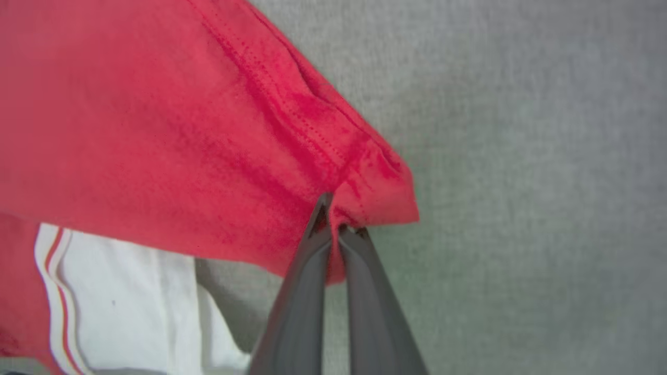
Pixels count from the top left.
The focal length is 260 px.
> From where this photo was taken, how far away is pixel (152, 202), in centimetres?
Around 11.9 centimetres.
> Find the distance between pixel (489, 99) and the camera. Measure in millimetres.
Around 101 millimetres.
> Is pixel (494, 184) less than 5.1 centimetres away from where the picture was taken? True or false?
False
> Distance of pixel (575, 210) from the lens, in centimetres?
That's 9.8 centimetres.
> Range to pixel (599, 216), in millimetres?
I'd say 97 millimetres.
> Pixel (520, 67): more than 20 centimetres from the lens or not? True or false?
False
